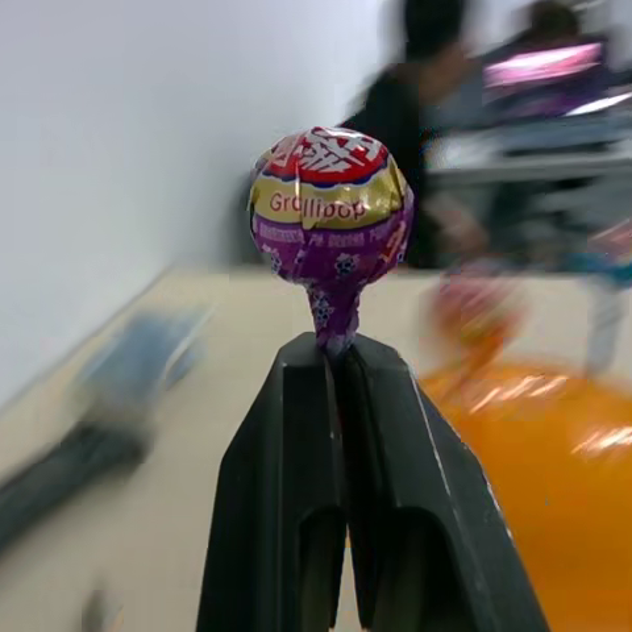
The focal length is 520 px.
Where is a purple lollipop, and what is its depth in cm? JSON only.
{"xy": [329, 211], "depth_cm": 8.4}
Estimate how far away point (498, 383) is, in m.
0.252
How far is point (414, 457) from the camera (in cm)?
6.4
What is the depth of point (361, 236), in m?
0.084
